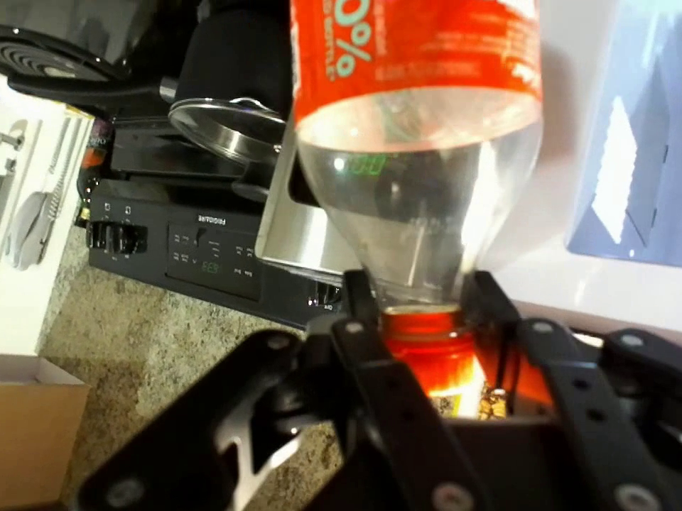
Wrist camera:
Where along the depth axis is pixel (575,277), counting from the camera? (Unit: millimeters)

It's roughly 208 mm from the lens.

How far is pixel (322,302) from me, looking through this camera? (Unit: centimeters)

Maybe 66.2 cm.

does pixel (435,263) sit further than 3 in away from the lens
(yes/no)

yes

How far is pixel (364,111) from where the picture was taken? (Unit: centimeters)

13.8 cm from the camera.

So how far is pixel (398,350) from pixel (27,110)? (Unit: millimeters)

Around 1249 mm.

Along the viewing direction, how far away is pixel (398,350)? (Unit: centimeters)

It's roughly 14.9 cm from the lens.

